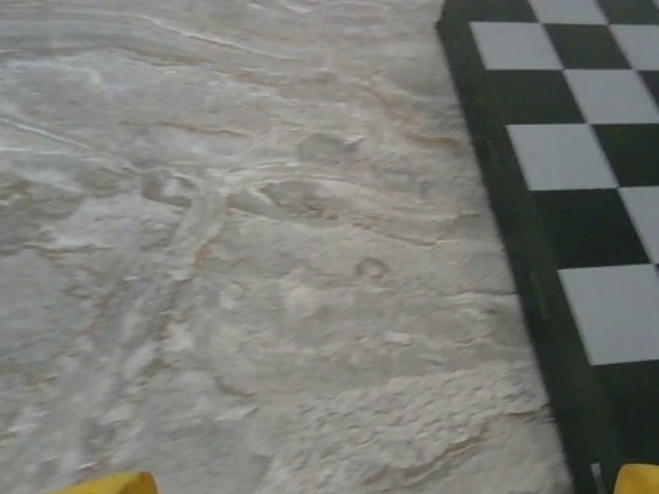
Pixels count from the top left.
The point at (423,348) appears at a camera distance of 23 cm.
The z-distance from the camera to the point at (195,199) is 27 cm.
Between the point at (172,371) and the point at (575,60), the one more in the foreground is the point at (172,371).
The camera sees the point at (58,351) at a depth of 23 cm.
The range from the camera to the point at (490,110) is 26 cm.
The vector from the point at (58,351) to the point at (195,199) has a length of 9 cm.
